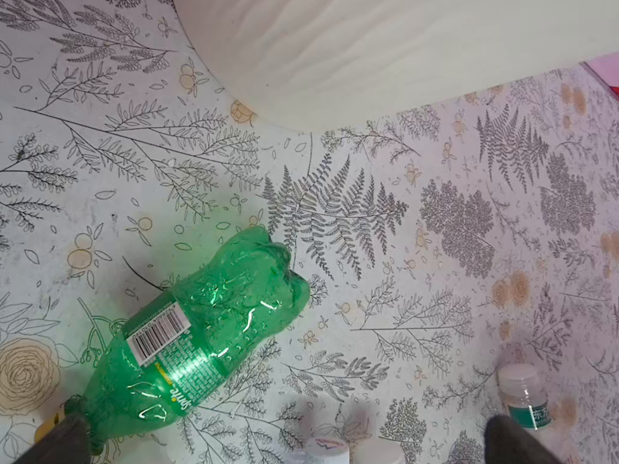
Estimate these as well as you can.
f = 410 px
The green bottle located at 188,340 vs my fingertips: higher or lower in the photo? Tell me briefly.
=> The green bottle located at 188,340 is higher in the photo.
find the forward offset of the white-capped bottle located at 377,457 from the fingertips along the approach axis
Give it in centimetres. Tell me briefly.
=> 13.4 cm ahead.
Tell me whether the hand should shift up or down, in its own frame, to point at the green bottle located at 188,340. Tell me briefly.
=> It's down in the gripper's frame.
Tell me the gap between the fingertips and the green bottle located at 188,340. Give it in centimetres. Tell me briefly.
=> Around 13.3 cm to the green bottle located at 188,340.
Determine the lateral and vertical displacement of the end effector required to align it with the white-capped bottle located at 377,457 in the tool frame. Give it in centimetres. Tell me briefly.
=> Just 6.9 cm right and 21.1 cm down.
